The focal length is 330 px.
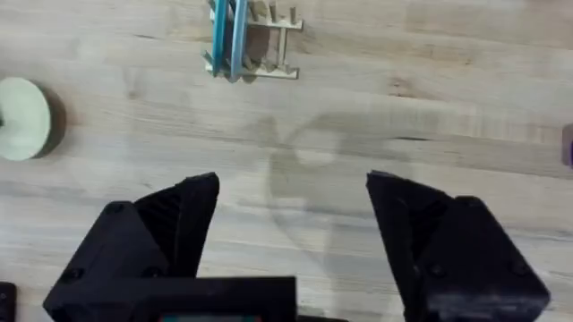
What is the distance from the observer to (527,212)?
0.47 meters

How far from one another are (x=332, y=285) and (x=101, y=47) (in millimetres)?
479

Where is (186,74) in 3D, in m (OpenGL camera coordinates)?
(-0.148, 0.117, -0.467)

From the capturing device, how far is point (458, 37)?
1.519 ft

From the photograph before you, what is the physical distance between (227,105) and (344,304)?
0.34 meters

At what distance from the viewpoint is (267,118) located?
1.541 feet

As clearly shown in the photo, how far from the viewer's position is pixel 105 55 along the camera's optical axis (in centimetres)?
46.6

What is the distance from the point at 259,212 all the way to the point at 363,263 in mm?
170

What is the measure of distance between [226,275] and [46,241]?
0.881ft

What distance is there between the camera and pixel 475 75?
466 millimetres

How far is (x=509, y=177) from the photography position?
1.551 feet

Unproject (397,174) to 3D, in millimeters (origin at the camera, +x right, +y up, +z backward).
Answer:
(154, -27, -472)

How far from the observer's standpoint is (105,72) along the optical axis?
0.47 meters

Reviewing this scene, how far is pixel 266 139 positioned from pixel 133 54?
22.4 cm

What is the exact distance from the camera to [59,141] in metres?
0.47

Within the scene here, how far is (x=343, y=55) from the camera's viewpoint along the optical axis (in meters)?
0.47

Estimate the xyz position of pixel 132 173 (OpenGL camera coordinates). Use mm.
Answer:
(-228, -26, -474)

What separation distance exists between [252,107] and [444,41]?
0.29 metres
